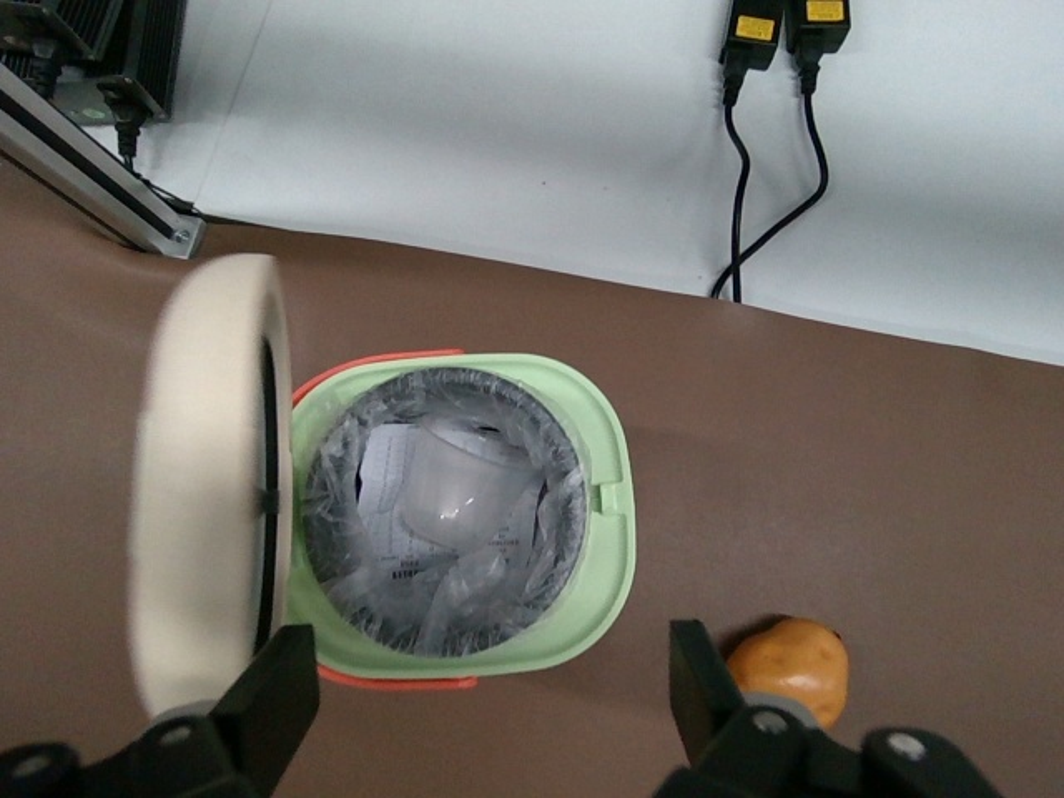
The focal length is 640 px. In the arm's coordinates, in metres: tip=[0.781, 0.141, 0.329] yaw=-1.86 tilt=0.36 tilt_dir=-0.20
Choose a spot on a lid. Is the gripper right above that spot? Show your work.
Lid: at (208, 499)
Spot straight below the gripper: (533, 585)
Error right in the picture ≈ -0.095 m
Error up in the picture ≈ 0.033 m
Picture right, in the arm's axes = (cos(yaw), sin(yaw)) = (cos(-1.86), sin(-1.86)) = (-0.285, -0.958)
Picture up, in the arm's axes = (-sin(yaw), cos(yaw)) = (0.958, -0.285)
Move = error right * picture right + error up * picture up = -0.095 * (-0.285, -0.958) + 0.033 * (0.958, -0.285) = (0.059, 0.082) m
Goal = tip + move = (0.781, 0.141) + (0.059, 0.082) = (0.840, 0.223) m
Distance to move = sqrt(0.059^2 + 0.082^2) = 0.101 m
Lined up (within 0.02 m)? 0.101 >= 0.02, so no
